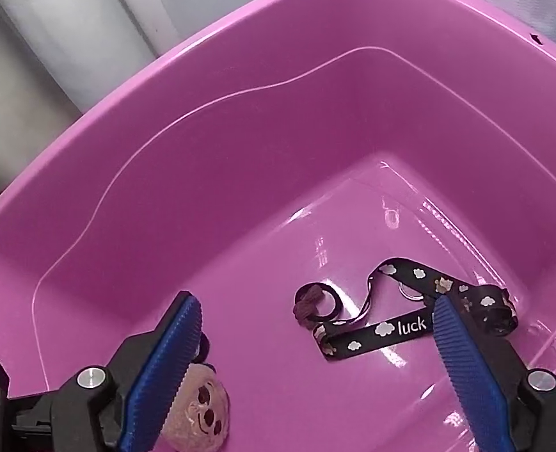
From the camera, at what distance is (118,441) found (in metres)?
0.07

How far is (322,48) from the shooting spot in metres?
0.25

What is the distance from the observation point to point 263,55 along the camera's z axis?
0.23 meters

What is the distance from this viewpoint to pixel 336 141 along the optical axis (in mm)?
318

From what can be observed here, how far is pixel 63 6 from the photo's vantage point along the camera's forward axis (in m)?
0.26

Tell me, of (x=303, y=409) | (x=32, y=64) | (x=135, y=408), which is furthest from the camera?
(x=32, y=64)

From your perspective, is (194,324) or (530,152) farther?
(530,152)

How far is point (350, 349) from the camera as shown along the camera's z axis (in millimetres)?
287

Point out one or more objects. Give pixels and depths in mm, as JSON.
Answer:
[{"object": "plush", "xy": [199, 410], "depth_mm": 254}]

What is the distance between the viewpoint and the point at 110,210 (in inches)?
10.08

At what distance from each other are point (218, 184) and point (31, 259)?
0.15 meters

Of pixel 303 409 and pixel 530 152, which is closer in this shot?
pixel 530 152

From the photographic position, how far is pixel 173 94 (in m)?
0.22

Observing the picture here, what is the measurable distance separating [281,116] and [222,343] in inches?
7.55

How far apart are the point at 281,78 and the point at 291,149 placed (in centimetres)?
6.5

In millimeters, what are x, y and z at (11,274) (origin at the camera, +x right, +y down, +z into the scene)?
(-191, 37, 232)

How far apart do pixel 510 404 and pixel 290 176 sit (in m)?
0.27

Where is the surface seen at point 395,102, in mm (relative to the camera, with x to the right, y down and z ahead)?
(88, -94, 280)
